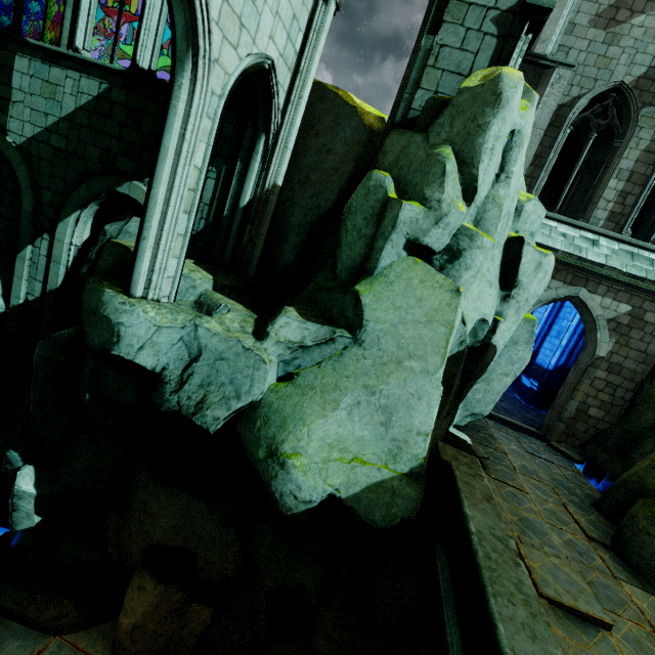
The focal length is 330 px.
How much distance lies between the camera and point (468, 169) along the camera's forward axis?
5.77 m

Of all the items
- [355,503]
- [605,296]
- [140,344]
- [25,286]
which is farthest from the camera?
[605,296]

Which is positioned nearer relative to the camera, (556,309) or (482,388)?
(482,388)

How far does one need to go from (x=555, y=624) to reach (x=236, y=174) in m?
10.4

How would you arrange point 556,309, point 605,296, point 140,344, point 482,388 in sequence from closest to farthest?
point 140,344
point 482,388
point 605,296
point 556,309

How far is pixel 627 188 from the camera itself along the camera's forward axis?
11.0 m

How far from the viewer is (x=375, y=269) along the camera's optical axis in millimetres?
5984

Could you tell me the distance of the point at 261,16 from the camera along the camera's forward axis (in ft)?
19.5

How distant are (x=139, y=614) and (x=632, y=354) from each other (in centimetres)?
1591

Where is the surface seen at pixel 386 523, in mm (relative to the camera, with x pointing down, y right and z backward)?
(3109, 934, -5195)

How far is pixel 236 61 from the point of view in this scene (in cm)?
581

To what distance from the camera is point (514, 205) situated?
7.50 m

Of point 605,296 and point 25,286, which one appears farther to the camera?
point 605,296

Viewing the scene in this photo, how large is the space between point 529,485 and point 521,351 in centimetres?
350

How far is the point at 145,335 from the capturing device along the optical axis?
575 centimetres

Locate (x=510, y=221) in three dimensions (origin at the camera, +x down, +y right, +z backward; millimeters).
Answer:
(-2438, 4205, -7539)

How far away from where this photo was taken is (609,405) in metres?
11.5

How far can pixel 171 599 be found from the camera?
7.39 m

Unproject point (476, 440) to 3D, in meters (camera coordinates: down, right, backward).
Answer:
(3.44, 4.53, -9.95)

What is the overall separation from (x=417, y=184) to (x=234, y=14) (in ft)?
13.4

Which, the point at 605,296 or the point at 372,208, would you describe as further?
the point at 605,296

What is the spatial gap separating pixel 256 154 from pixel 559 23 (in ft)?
35.8

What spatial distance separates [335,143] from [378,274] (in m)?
4.75
